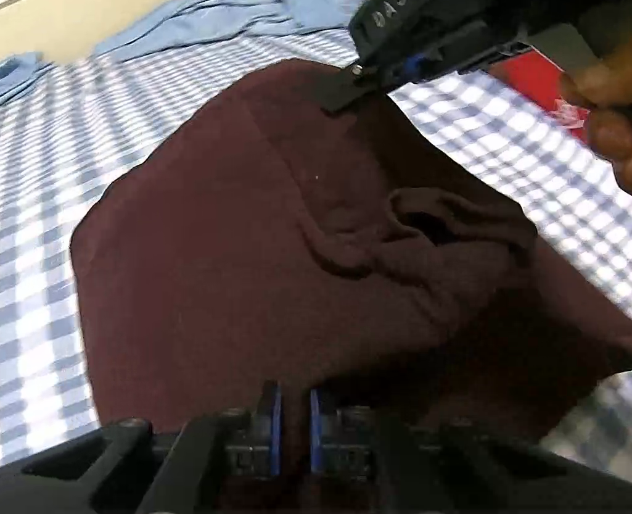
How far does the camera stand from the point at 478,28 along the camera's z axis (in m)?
0.151

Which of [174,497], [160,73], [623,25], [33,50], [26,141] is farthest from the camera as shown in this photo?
[33,50]

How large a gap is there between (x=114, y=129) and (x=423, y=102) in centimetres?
47.3

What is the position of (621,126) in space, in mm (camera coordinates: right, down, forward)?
(109, -48, 133)

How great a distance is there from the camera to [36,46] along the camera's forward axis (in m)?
0.960

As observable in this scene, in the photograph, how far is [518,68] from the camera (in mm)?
582

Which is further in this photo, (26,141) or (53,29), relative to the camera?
(53,29)

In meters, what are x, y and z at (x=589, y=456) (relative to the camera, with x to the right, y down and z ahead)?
(0.192, 0.134, 0.253)

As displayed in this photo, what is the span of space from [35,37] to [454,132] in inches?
42.36

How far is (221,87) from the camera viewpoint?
0.735 metres

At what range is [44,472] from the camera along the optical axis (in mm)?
68

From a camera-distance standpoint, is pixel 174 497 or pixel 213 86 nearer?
pixel 174 497

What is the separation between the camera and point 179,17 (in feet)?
3.355

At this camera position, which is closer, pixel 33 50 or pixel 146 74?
pixel 146 74

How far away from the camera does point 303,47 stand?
84.6 cm

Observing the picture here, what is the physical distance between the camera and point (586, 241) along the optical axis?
16.15 inches

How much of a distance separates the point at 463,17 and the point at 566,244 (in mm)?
338

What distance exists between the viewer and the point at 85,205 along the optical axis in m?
0.501

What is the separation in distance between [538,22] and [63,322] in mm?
415

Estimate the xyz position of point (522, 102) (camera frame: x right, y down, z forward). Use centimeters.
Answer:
(29.3, -22.0, 57.6)

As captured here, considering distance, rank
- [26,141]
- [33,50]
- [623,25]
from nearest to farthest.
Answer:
[623,25] → [26,141] → [33,50]

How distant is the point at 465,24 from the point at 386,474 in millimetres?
151

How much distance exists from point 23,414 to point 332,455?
32.2 centimetres
